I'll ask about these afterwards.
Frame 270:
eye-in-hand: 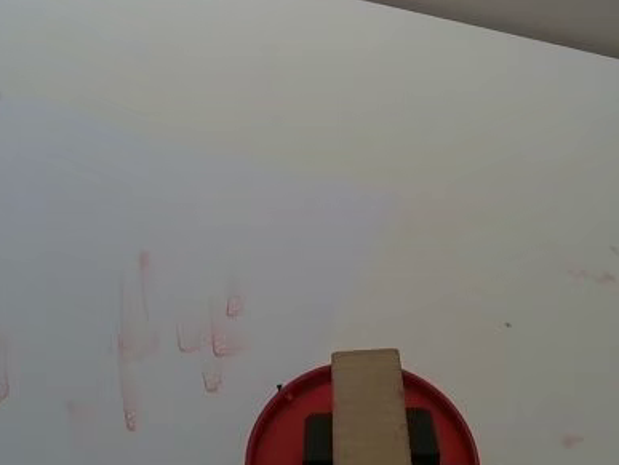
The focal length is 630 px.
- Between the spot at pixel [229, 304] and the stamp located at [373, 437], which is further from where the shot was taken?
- The spot at pixel [229, 304].
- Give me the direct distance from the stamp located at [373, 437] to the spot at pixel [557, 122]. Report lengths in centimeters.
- 21.9 cm.
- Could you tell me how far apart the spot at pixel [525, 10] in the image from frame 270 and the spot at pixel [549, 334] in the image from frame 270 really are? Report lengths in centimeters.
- 23.8 cm.
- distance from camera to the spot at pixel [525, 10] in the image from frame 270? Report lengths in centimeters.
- 37.4 cm.
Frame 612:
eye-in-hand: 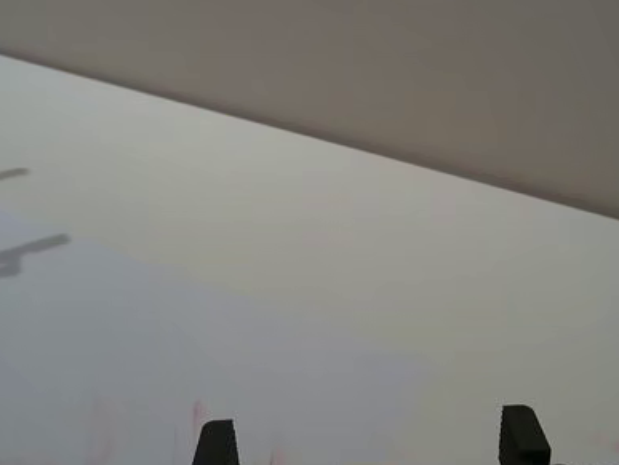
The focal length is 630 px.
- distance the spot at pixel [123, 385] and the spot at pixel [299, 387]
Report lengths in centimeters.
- 7.3 cm.
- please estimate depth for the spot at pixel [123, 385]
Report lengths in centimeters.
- 26.3 cm.
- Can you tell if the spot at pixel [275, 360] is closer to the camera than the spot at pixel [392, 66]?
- Yes.
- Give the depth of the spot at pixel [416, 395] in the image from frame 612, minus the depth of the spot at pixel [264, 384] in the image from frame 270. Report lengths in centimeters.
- 6.4 cm.
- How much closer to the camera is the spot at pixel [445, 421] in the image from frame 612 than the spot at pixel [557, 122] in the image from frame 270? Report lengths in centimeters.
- 5.4 cm.
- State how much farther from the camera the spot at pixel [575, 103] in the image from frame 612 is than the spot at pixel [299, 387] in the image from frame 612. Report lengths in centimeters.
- 10.6 cm.
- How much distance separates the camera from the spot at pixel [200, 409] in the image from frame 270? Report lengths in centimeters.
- 19.2 cm.
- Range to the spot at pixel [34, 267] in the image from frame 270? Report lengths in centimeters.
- 23.5 cm.
